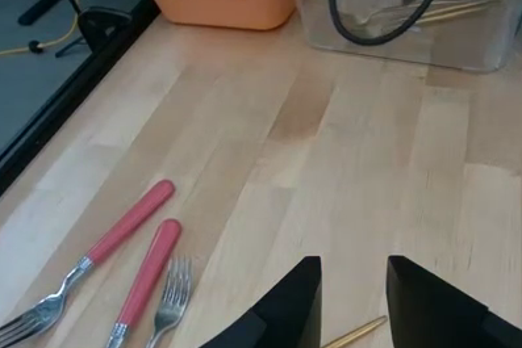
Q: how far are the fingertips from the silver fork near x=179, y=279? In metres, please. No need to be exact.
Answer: Around 0.26 m.
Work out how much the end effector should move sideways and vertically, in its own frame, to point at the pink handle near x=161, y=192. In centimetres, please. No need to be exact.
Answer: Left: 15 cm / down: 7 cm.
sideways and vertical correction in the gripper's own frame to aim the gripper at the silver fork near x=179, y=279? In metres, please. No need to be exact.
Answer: Left: 0.12 m / down: 0.12 m.
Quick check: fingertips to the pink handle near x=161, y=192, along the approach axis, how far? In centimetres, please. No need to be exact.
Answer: Around 27 cm.
